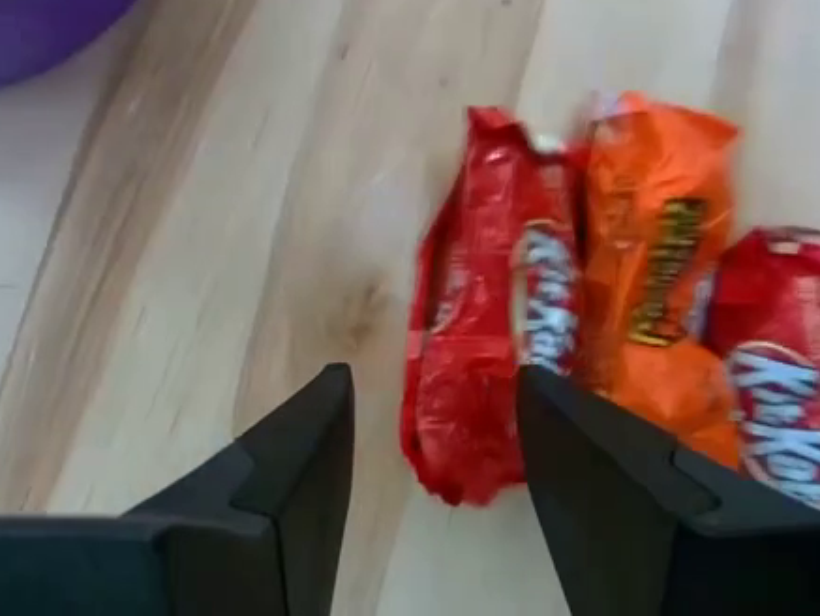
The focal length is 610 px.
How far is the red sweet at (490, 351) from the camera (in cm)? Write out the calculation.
Real size ≈ 7.3 cm
Endpoints: (477, 502), (512, 121)
Size in the image = √((512 - 477)² + (502 - 121)²) = 383 px
Depth = focal length × real size / size in the image = 610 × 7.3 / 383 = 11.6 cm
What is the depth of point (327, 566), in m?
0.081
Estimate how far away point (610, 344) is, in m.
0.115
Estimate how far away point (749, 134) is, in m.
0.139
